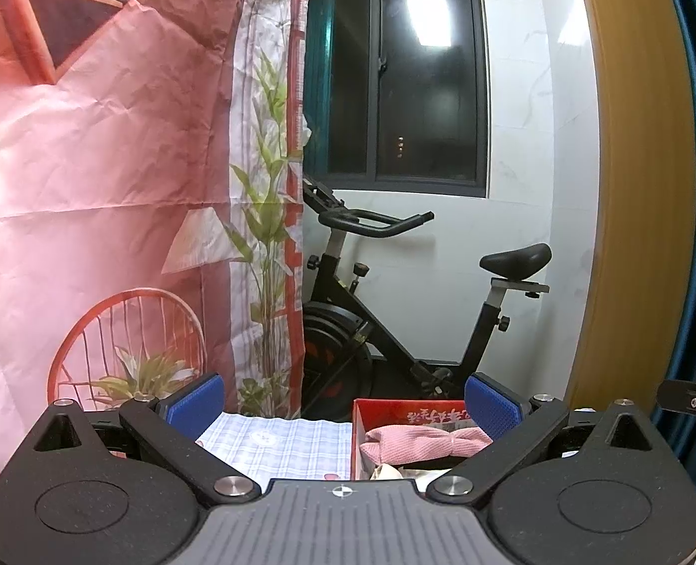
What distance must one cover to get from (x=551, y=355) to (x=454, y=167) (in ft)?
2.816

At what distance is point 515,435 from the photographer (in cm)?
7.5

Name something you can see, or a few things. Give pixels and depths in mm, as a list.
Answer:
- checked cloth [272,444]: 652 mm

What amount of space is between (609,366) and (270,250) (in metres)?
0.979

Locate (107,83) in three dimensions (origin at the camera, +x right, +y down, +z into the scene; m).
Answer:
(-0.368, -0.309, 0.425)

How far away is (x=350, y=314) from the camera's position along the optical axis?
1.314 meters

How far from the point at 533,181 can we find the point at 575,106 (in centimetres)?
38.7

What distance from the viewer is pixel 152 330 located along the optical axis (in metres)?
0.607

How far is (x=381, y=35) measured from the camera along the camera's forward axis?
1.463 meters

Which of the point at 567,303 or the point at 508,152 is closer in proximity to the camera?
the point at 567,303

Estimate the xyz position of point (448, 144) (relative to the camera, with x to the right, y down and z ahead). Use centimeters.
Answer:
(43.1, -58.9, 148.2)

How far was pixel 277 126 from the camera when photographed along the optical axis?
0.960m

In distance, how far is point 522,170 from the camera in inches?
51.32

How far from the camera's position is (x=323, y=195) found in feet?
4.277

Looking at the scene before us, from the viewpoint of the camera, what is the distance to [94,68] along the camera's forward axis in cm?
39.2

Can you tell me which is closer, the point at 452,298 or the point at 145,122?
the point at 145,122

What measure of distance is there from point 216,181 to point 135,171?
0.759 feet

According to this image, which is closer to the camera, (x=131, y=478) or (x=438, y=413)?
(x=131, y=478)
